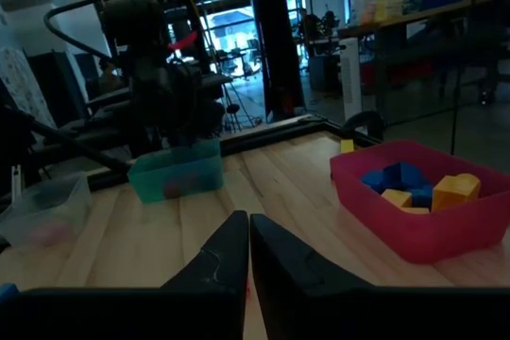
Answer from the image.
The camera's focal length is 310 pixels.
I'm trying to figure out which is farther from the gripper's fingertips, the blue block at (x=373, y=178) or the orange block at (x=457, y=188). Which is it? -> the blue block
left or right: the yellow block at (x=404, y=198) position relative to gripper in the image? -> right
